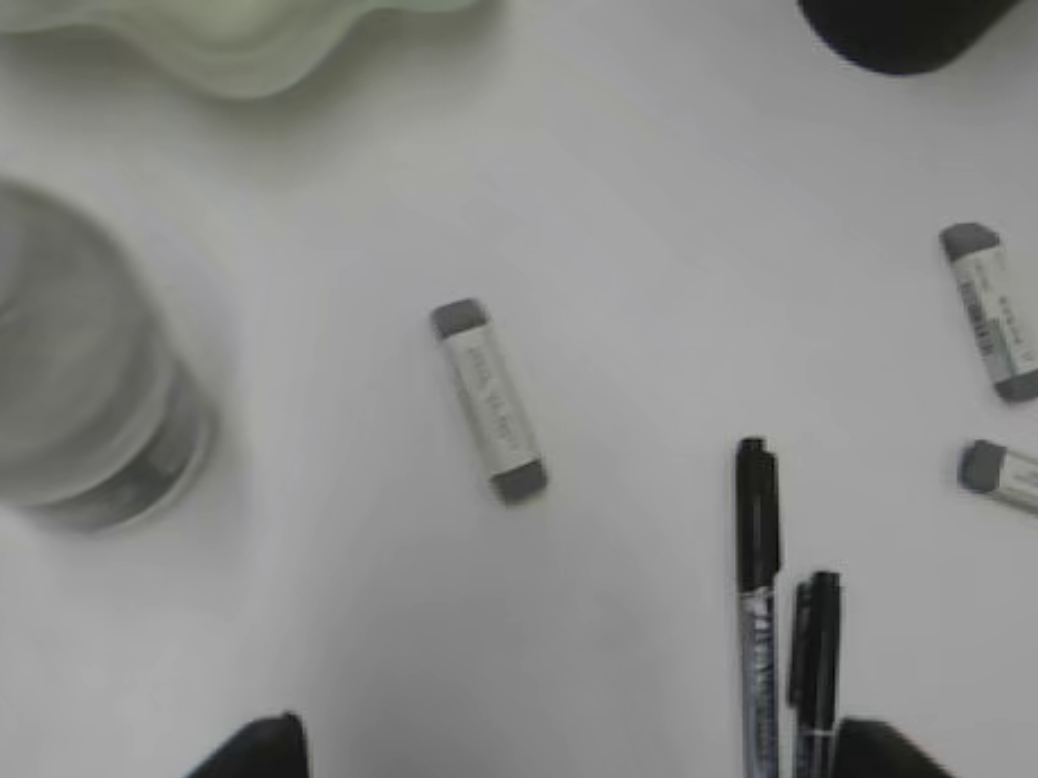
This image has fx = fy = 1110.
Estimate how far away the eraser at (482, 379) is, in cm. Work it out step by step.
Real size: about 6.4 cm
Opposite edges: (454, 302), (526, 496)
Apparent size = sqrt((526 - 454)^2 + (496 - 302)^2) = 207 px
Depth = focal length * real size / apparent size = 1110 * 6.4 / 207 = 34.3 cm
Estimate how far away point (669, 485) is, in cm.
35.5
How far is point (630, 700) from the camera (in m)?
0.343
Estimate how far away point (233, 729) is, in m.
0.320
